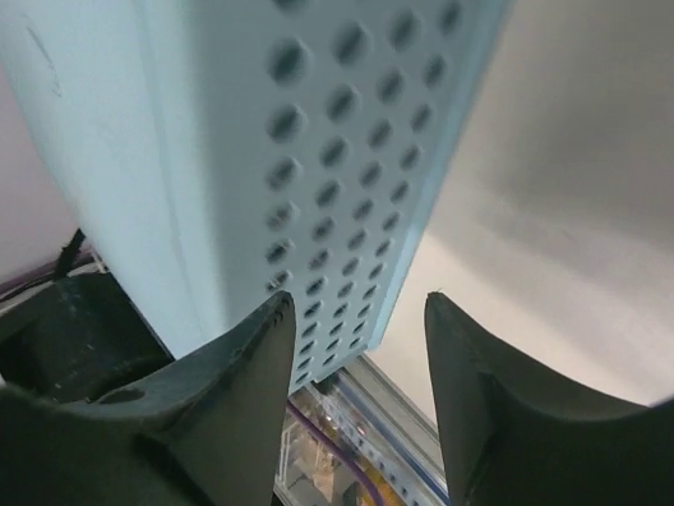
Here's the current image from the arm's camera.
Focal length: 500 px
Along the viewing direction, how far away is the surface at (295, 119)?
[A] 5.0 centimetres
[B] 23.0 centimetres
[C] 10.7 centimetres
=> [C] 10.7 centimetres
For this image, determine the depth of the surface at (5, 294).
[A] 102.3 centimetres
[B] 60.5 centimetres
=> [B] 60.5 centimetres
Tell me the distance from the viewpoint to the surface at (44, 378).
[A] 27.5 centimetres
[B] 51.4 centimetres
=> [A] 27.5 centimetres
Quick one: depth of the surface at (641, 129)?
[A] 10.8 centimetres
[B] 20.3 centimetres
=> [A] 10.8 centimetres
Depth reading at the surface at (458, 215)?
[A] 16.8 centimetres
[B] 24.3 centimetres
[C] 11.6 centimetres
[D] 35.1 centimetres
=> [A] 16.8 centimetres
Which is closer: the surface at (324, 193), the surface at (354, 295)?
[A] the surface at (324, 193)
[B] the surface at (354, 295)
=> [A] the surface at (324, 193)
how far the surface at (5, 294) from the surface at (324, 193)
[A] 30.1 centimetres
[B] 14.8 centimetres
[C] 61.6 centimetres
=> [C] 61.6 centimetres
How far from the surface at (354, 295) is the surface at (44, 378)?
[A] 19.4 centimetres
[B] 9.2 centimetres
[C] 4.4 centimetres
[D] 2.1 centimetres
=> [A] 19.4 centimetres
